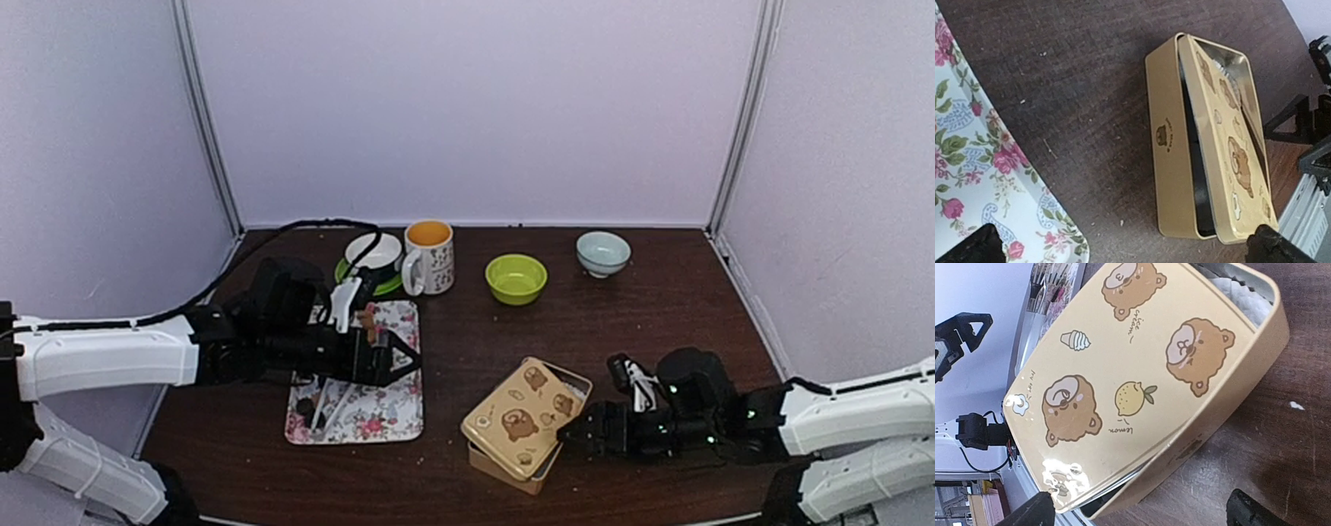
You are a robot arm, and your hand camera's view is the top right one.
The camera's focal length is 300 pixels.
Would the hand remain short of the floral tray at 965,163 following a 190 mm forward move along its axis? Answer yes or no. no
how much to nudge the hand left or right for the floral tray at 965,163 115 mm left, roughly.
